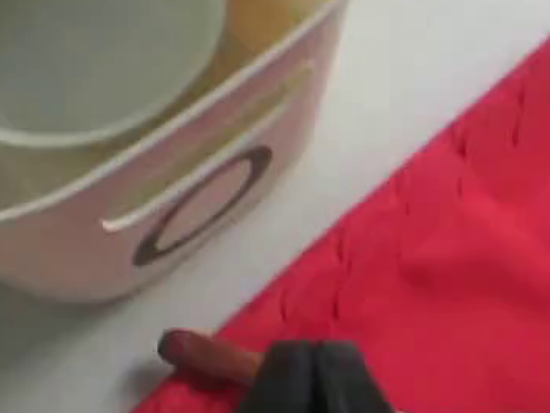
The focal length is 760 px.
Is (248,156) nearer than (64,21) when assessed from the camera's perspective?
Yes

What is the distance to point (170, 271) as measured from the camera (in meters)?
0.326

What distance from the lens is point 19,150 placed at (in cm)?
34.1

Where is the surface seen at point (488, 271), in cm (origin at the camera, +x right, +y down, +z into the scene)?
(9.0, 2.7, 31.9)

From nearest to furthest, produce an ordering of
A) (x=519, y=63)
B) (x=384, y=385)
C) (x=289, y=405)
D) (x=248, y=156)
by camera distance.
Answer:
(x=289, y=405)
(x=248, y=156)
(x=384, y=385)
(x=519, y=63)

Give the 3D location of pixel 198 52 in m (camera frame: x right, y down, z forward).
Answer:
(-0.032, -0.064, 0.320)

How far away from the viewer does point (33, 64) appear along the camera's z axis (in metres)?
0.357

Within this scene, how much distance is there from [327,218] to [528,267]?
87 mm

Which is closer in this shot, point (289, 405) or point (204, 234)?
point (289, 405)

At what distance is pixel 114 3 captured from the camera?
0.368 m

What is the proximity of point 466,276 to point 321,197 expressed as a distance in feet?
0.232

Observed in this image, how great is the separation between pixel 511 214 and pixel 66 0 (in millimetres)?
229

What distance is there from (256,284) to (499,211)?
109 millimetres

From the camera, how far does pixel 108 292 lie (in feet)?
0.998

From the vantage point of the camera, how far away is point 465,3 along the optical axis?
14.53 inches

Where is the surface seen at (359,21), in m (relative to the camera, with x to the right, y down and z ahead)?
(0.041, -0.089, 0.366)

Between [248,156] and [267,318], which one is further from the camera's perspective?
[267,318]

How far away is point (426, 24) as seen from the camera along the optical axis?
365 mm

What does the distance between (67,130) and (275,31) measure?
0.102 m

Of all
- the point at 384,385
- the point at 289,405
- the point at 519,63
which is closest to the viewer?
the point at 289,405

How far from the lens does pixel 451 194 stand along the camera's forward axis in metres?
0.326

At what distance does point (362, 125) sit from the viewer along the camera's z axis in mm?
347

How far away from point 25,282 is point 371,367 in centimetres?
13.6
